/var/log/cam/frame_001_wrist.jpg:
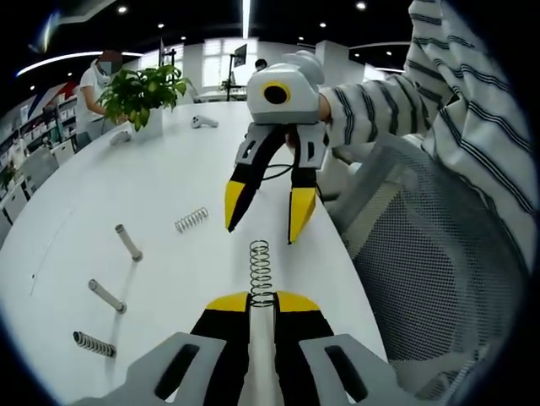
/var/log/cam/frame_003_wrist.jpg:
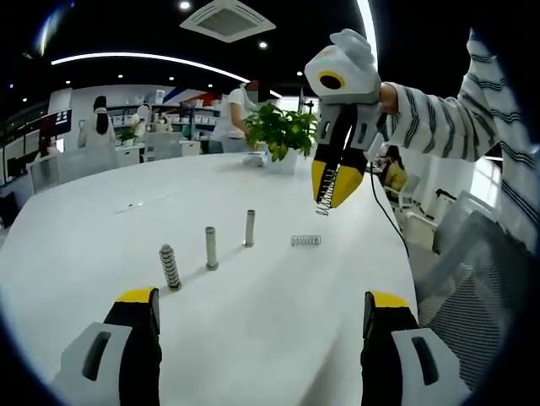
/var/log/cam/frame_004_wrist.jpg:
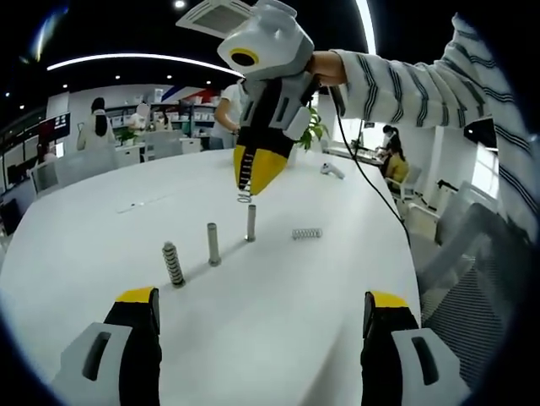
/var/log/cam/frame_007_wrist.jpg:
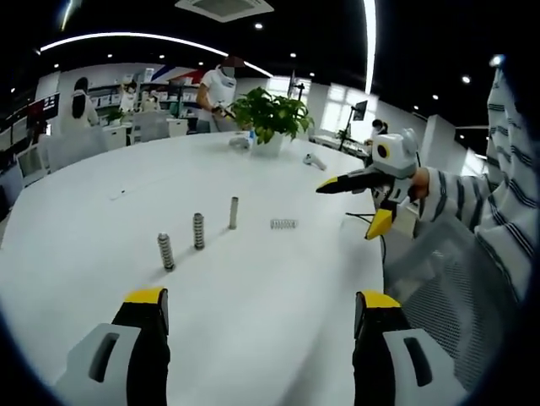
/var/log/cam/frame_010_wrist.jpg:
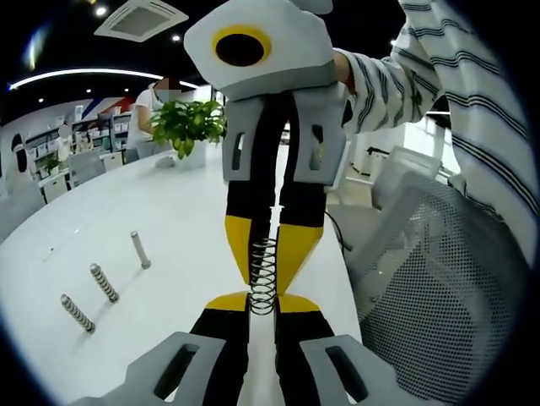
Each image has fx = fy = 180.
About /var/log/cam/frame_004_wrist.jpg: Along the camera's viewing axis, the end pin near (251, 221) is 26.7 cm out.
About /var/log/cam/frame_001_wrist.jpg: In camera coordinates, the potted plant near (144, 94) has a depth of 42.0 cm.
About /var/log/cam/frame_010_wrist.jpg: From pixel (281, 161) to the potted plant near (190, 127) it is 49.5 cm.
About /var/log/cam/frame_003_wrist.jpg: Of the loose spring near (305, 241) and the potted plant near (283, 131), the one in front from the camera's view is the loose spring.
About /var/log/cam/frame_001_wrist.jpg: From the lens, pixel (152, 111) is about 50.4 cm away.
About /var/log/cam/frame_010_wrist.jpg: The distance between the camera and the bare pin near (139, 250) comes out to 19.7 cm.
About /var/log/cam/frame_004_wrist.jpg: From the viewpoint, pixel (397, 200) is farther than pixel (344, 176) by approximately 127.8 cm.
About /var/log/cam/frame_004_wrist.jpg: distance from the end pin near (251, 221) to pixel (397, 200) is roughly 261.8 cm
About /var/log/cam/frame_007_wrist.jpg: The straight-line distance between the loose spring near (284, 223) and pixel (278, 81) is 625.4 cm.
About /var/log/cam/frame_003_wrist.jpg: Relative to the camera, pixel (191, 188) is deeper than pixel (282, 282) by 28.7 cm.
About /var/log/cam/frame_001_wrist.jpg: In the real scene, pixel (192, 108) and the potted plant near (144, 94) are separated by 91.8 cm, point to point.
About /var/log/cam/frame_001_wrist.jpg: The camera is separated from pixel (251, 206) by 29.0 cm.
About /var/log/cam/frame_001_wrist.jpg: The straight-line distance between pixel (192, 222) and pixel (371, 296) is 28.3 cm.
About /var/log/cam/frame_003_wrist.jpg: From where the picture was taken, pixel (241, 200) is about 45.2 cm away.
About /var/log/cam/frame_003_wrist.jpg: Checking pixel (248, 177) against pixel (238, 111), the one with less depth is pixel (248, 177).
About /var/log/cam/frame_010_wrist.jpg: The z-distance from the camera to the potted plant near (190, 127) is 60.8 cm.
